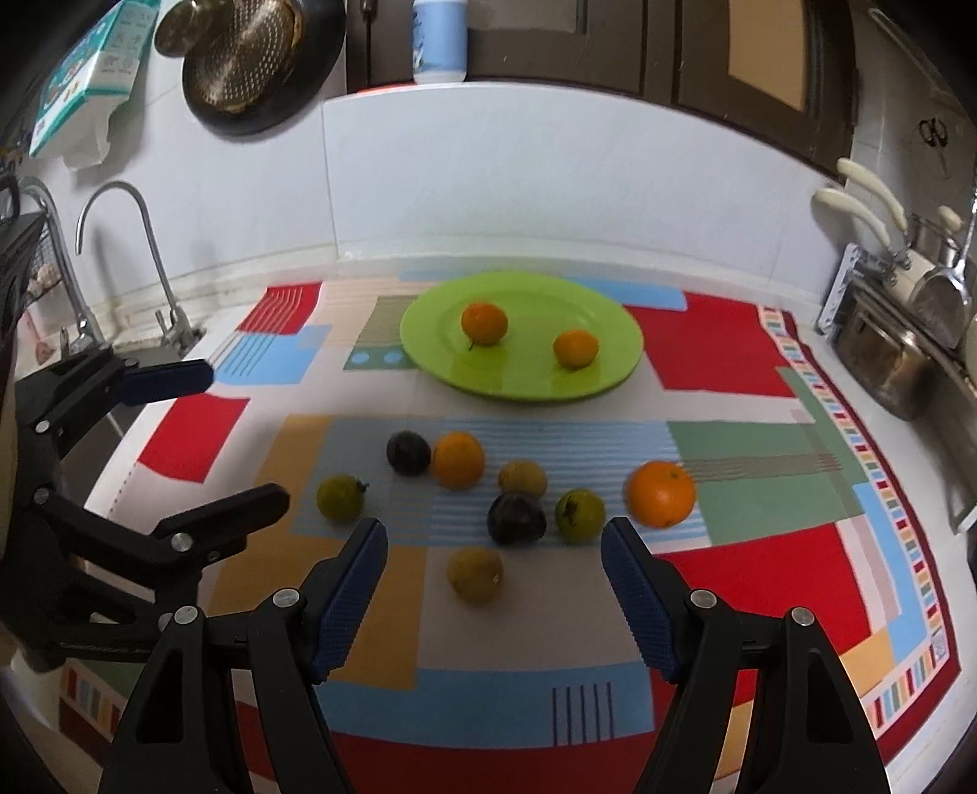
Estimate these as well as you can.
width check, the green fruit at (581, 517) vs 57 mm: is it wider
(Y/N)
N
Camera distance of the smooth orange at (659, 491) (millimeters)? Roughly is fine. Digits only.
187
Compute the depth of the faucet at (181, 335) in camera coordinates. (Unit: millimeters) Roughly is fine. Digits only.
354
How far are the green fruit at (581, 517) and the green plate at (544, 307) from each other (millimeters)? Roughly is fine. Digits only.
253
